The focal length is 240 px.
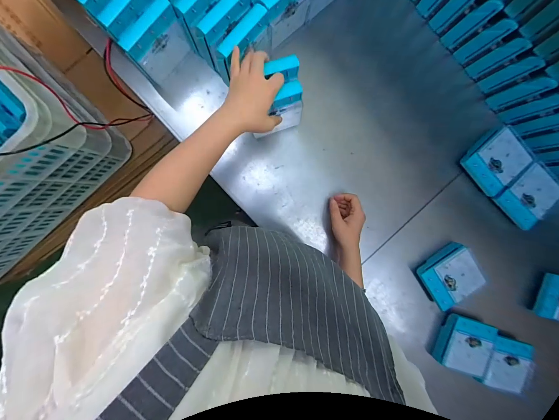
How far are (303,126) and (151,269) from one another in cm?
57.2

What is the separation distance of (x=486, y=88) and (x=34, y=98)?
85.8cm

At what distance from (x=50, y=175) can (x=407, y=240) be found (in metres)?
0.79

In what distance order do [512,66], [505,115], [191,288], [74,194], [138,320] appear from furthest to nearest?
1. [74,194]
2. [505,115]
3. [512,66]
4. [191,288]
5. [138,320]

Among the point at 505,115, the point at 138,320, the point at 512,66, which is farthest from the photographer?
the point at 505,115

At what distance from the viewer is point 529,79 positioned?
0.43m

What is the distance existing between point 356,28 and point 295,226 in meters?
0.50

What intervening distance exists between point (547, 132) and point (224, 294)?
2.205 feet

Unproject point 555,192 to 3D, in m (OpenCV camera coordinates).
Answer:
(0.555, -0.036, 0.478)

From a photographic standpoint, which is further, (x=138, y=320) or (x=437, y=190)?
(x=437, y=190)

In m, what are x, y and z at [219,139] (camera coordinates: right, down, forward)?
(-0.083, -0.096, 0.326)

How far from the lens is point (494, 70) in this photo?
0.47 meters

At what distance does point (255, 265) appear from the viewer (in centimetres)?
24.0

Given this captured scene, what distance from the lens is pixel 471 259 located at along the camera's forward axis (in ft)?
1.63

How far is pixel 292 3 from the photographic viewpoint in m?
0.40

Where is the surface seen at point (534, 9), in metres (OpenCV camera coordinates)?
(0.400, -0.313, 0.373)

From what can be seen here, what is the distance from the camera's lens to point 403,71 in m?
0.55

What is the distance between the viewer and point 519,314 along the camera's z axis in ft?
2.14

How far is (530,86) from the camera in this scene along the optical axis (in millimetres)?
440

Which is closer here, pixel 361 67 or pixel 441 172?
pixel 441 172

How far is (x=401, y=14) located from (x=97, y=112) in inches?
32.05

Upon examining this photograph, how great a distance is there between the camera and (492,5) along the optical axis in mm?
404

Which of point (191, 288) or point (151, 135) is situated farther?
point (151, 135)
